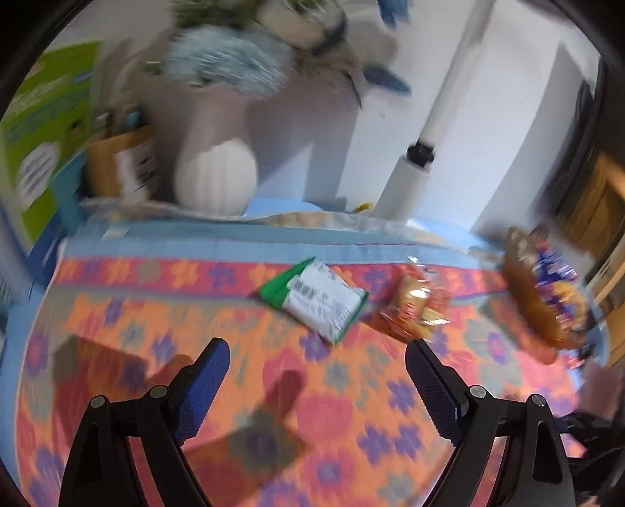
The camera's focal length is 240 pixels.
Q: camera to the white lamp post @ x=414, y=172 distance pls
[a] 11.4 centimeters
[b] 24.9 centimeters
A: [b] 24.9 centimeters
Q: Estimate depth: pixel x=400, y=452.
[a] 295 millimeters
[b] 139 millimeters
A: [b] 139 millimeters
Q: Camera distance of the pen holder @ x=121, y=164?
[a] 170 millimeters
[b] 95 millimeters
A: [a] 170 millimeters
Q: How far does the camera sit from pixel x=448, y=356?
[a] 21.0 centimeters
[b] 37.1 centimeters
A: [a] 21.0 centimeters
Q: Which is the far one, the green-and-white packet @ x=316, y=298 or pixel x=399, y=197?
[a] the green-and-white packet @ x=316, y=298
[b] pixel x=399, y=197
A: [b] pixel x=399, y=197
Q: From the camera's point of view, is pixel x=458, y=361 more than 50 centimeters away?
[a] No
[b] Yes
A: [a] No
